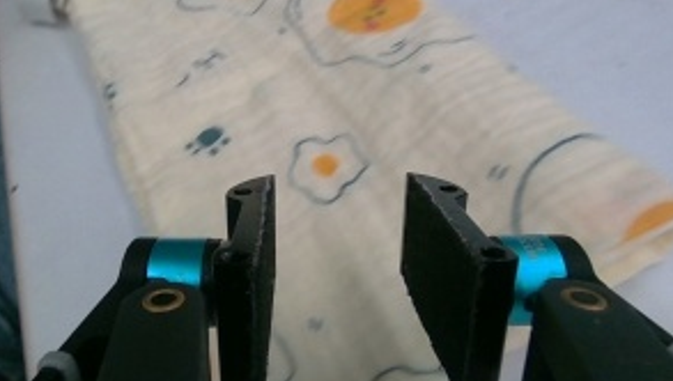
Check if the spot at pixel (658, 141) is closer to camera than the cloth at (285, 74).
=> yes
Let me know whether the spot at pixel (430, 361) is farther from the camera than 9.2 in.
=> no
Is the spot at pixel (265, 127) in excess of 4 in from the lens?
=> yes
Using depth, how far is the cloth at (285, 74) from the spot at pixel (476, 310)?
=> They're about 6.2 in apart.
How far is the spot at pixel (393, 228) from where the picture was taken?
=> Depth: 6.4 in.
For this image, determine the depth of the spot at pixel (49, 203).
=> Approximately 7.3 in.
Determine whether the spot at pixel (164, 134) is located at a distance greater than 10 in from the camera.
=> no
